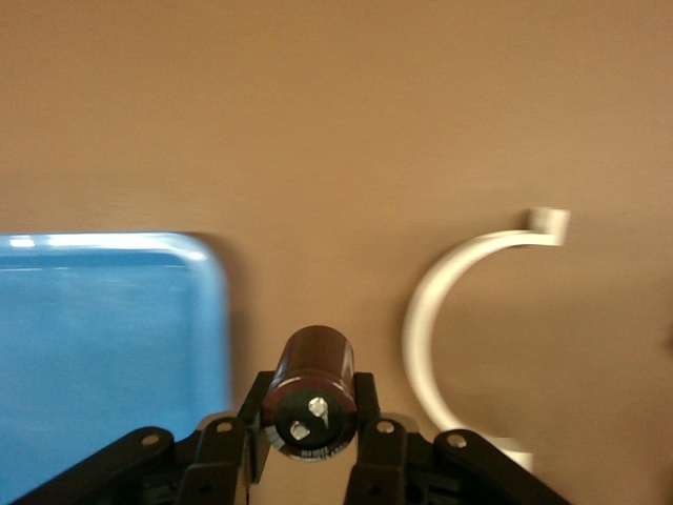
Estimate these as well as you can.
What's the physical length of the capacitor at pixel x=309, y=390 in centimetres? approximately 4.9 cm
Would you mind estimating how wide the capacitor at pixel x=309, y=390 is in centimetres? approximately 2.6 cm
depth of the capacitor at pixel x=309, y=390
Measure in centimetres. approximately 12.2 cm
